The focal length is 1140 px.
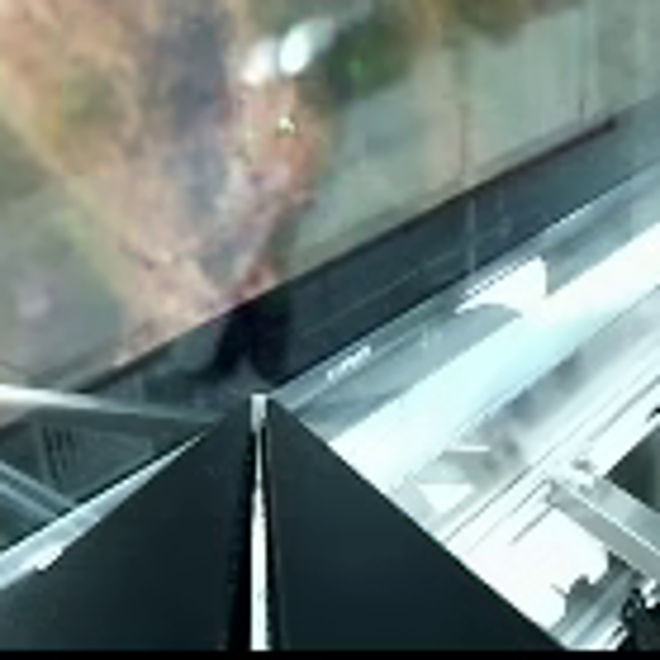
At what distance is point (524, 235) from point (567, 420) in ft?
0.372

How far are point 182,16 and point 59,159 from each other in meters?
0.063

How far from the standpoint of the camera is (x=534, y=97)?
0.543 metres

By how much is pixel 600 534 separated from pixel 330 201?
8.93 inches

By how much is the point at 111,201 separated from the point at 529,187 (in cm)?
26.8

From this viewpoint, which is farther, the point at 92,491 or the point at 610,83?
the point at 610,83

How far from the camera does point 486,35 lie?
50.5cm

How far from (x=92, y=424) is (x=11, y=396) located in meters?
0.037

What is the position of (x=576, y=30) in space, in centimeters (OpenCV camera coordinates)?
(12.0, -14.6, 55.7)

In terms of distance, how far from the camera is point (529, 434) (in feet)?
1.964

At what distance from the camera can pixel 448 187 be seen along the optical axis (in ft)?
1.692

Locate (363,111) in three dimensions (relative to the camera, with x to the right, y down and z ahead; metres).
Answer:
(0.013, -0.088, 0.456)

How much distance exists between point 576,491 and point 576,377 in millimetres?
71

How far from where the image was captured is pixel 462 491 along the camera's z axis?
1.824 feet

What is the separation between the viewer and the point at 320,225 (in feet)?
1.494

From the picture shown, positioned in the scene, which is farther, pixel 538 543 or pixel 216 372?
pixel 538 543

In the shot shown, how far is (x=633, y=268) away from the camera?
0.654 meters

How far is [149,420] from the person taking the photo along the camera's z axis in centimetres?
40.7

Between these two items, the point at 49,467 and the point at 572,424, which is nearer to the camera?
the point at 49,467

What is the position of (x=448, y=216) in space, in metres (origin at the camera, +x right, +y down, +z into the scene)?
(0.054, -0.052, 0.524)

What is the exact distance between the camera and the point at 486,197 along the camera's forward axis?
0.544m
